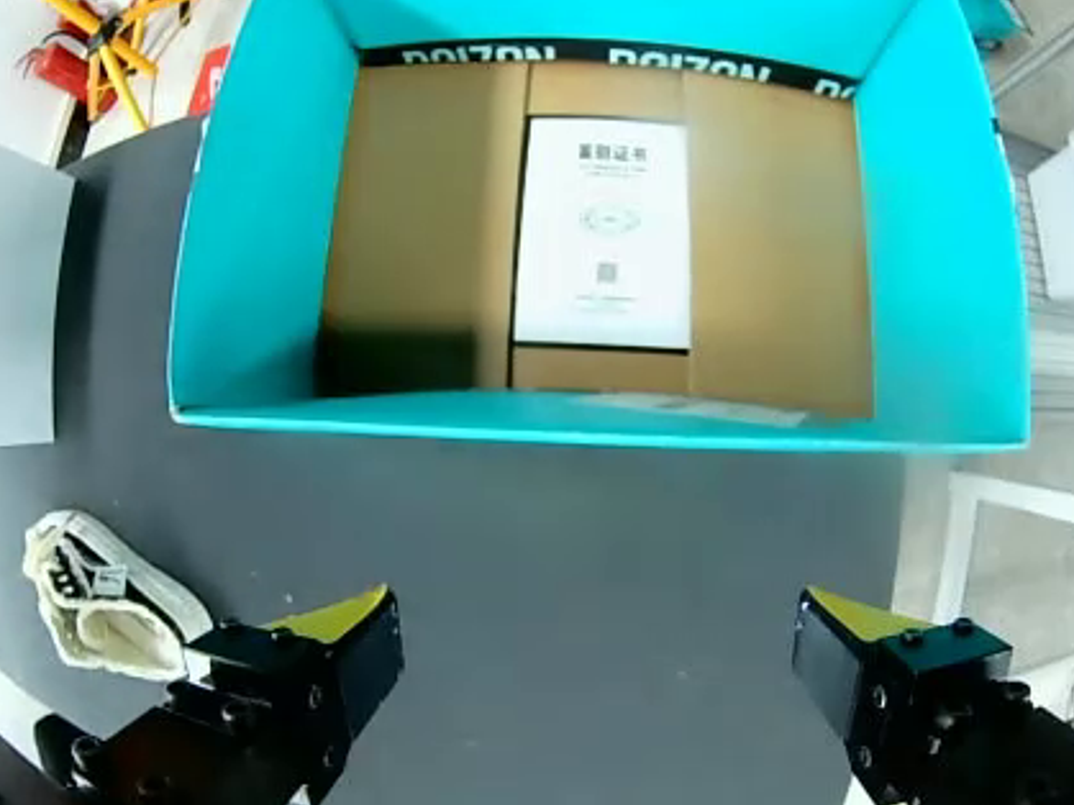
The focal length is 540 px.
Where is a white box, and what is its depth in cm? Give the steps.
Position in the image: (603, 270)
Edges: (520, 228), (687, 236)
Size in pixels = sqrt((687 - 520)^2 + (236 - 228)^2) = 167 px
Real size ≈ 11.1 cm
Depth = focal length * real size / size in pixels = 540 * 11.1 / 167 = 35.9 cm
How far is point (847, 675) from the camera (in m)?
0.09
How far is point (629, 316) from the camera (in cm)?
34.6
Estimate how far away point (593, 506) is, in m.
0.35
